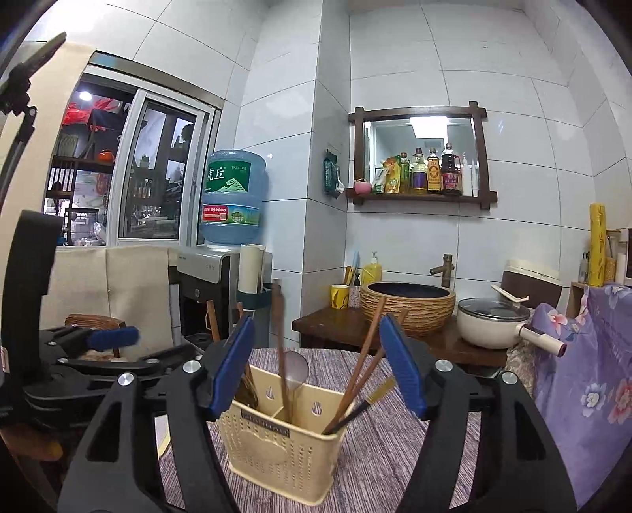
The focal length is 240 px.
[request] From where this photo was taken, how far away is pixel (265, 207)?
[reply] 105.1 centimetres
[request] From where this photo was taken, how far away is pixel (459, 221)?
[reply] 100.1 centimetres
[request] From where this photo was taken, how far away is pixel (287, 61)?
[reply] 99.7 centimetres
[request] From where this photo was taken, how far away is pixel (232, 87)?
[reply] 107.2 centimetres
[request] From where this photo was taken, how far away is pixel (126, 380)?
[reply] 6.2 centimetres
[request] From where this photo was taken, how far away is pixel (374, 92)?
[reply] 117.8 centimetres
